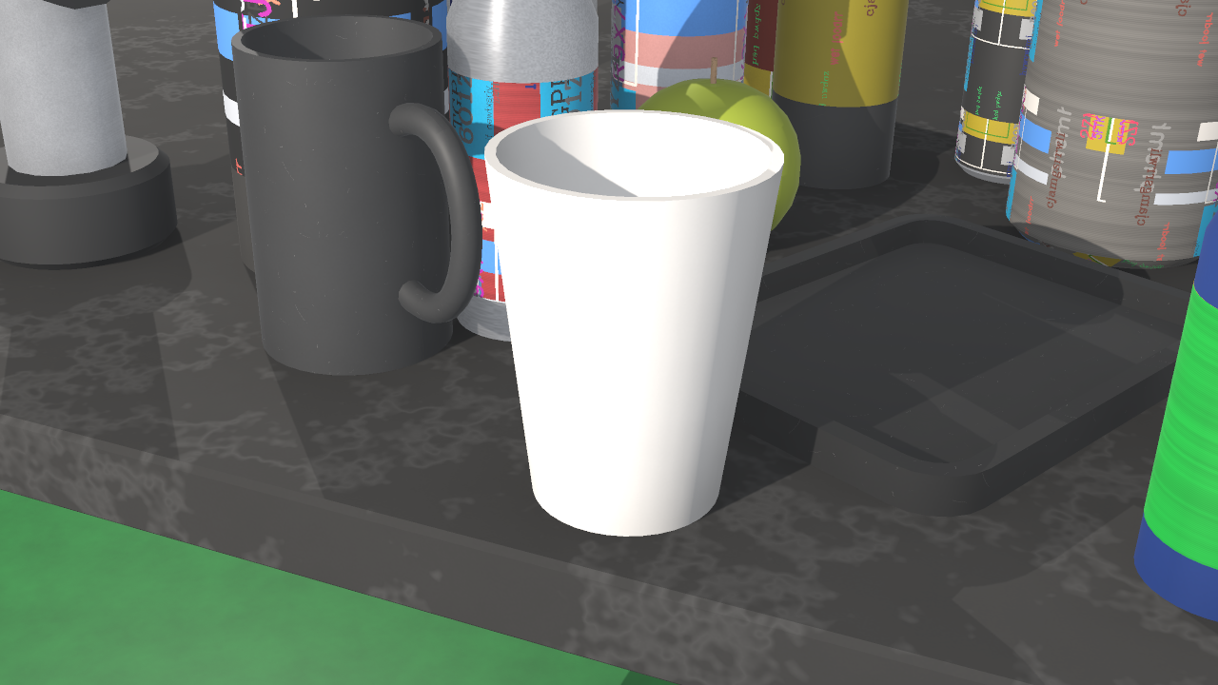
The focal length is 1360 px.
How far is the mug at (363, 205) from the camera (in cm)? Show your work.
True size ≈ 12.6 cm
Edges: (344, 14), (381, 372)
Apparent size = √((381 - 344)² + (372 - 14)²) = 360 px
Distance from the camera = focal length × true size / apparent size = 1360 × 12.6 / 360 = 47.6 cm
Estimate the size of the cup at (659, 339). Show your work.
True size ≈ 11.9 cm
Edges: (627, 110), (686, 525)
Apparent size = √((686 - 627)² + (525 - 110)²) = 419 px
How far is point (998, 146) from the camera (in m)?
0.646
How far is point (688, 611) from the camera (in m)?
0.352
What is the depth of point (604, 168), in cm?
39.4
